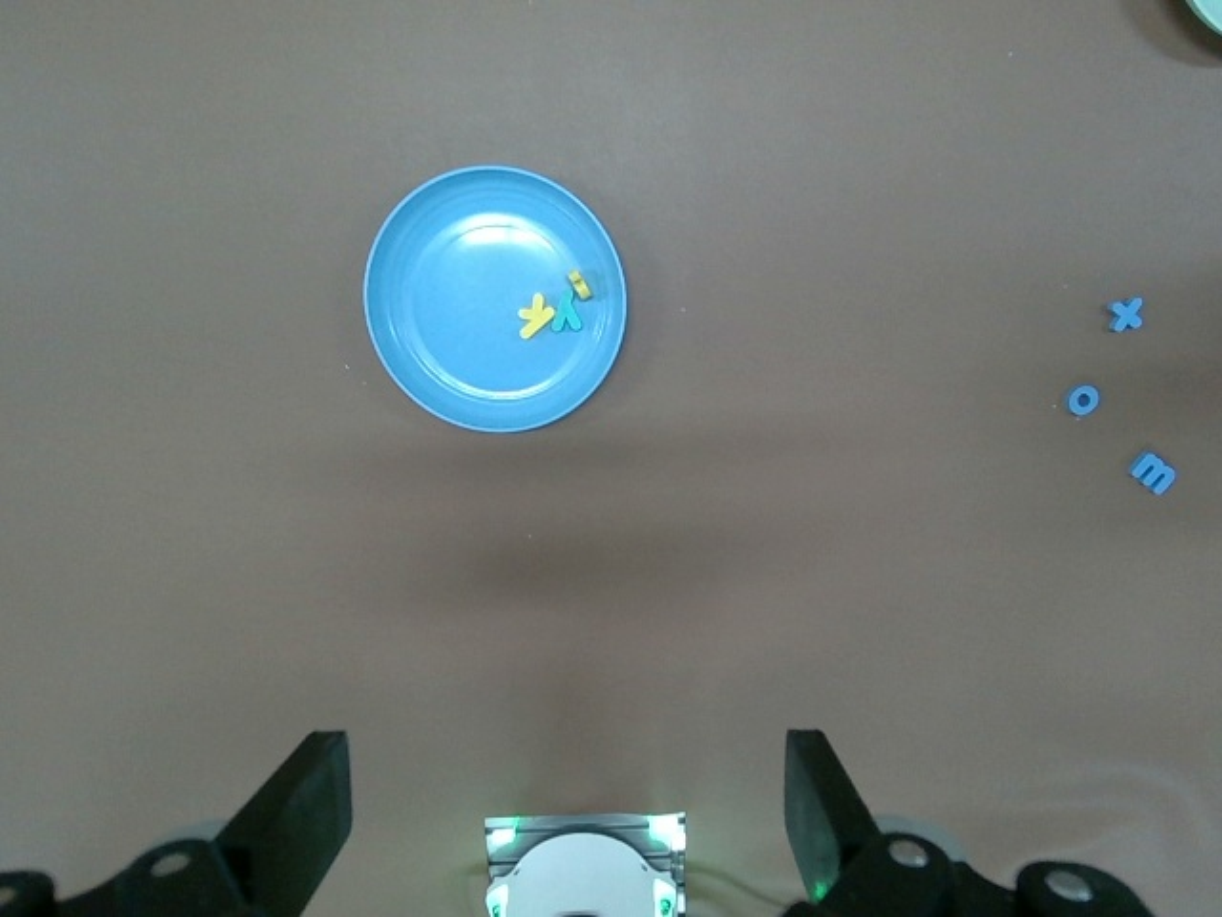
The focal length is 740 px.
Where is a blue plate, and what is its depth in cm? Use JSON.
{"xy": [485, 239], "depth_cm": 56.5}
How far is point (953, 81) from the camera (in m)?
0.552
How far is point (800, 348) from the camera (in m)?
0.601
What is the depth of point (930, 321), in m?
0.600
